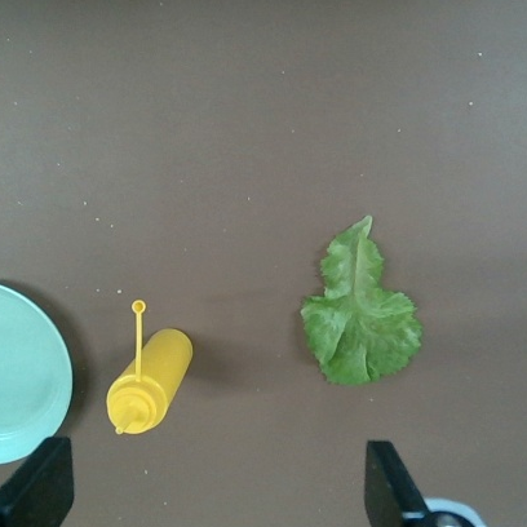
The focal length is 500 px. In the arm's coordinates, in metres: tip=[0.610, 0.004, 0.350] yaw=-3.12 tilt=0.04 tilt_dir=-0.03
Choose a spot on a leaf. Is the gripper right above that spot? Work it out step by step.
Leaf: pixel (363, 331)
Going straight down, the gripper lands at: (256, 288)
Offset right in the picture ≈ 0.108 m
Offset up in the picture ≈ -0.043 m
Picture right, in the arm's axes = (cos(yaw), sin(yaw)) = (cos(-3.12), sin(-3.12)) = (-1.000, -0.022)
Picture up, in the arm's axes = (-sin(yaw), cos(yaw)) = (0.022, -1.000)
Move = offset right * picture right + offset up * picture up = 0.108 * (-1.000, -0.022) + (-0.043) * (0.022, -1.000) = (-0.109, 0.041) m
Goal = tip + move = (0.610, 0.004) + (-0.109, 0.041) = (0.501, 0.045) m
Length of the move = sqrt((-0.109)^2 + 0.041^2) = 0.116 m
Lined up (within 0.02 m)? 0.116 >= 0.02, so no
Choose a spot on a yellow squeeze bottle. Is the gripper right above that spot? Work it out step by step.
Yellow squeeze bottle: pixel (140, 397)
Going straight down, the gripper lands at: (256, 288)
Offset right in the picture ≈ -0.083 m
Offset up in the picture ≈ -0.057 m
Picture right, in the arm's axes = (cos(yaw), sin(yaw)) = (cos(-3.12), sin(-3.12)) = (-1.000, -0.022)
Picture up, in the arm's axes = (-sin(yaw), cos(yaw)) = (0.022, -1.000)
Move = offset right * picture right + offset up * picture up = -0.083 * (-1.000, -0.022) + (-0.057) * (0.022, -1.000) = (0.082, 0.059) m
Goal = tip + move = (0.610, 0.004) + (0.082, 0.059) = (0.692, 0.063) m
Length of the move = sqrt(0.082^2 + 0.059^2) = 0.101 m
Lined up (within 0.02 m)? 0.101 >= 0.02, so no
